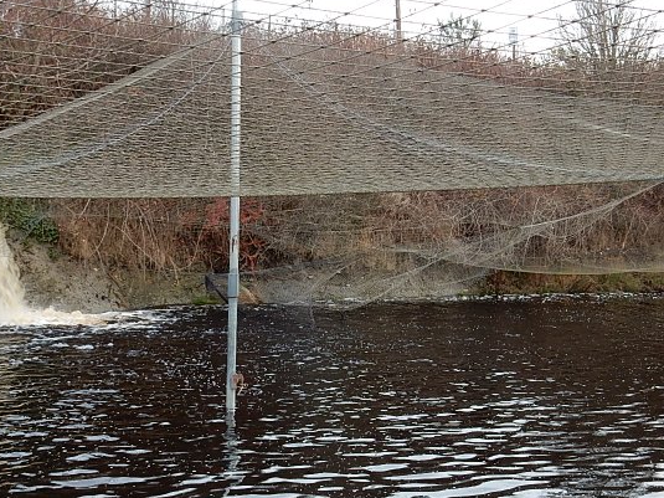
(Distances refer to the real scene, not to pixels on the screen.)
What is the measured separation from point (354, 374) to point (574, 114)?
4.20 m

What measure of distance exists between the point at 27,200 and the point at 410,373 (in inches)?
370

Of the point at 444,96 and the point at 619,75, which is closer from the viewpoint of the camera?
the point at 444,96

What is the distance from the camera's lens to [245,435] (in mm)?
7120

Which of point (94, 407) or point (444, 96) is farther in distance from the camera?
point (94, 407)

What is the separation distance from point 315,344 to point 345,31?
21.9 ft

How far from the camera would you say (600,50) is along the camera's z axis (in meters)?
8.00

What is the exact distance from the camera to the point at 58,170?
22.4 ft

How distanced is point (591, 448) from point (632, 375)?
344 cm

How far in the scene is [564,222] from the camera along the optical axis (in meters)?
16.9

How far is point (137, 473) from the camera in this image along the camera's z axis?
6040 millimetres

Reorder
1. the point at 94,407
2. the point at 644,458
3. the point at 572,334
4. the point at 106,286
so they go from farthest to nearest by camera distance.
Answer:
the point at 106,286
the point at 572,334
the point at 94,407
the point at 644,458

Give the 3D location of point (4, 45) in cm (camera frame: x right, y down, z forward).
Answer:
(-332, -206, 933)

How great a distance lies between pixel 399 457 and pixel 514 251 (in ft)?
31.5

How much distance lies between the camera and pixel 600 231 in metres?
19.1

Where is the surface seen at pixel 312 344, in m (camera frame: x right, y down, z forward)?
(-0.26, 1.27, 12.02)

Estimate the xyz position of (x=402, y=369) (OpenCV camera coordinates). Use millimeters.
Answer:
(803, 1365, 10227)

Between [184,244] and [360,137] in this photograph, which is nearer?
[360,137]

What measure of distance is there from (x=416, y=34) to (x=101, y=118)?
2.52 metres

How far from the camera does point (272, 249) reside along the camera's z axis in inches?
722

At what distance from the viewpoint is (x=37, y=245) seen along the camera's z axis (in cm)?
1634

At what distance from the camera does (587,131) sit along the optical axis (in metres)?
7.01

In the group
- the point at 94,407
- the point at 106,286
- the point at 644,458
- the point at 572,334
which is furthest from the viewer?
the point at 106,286
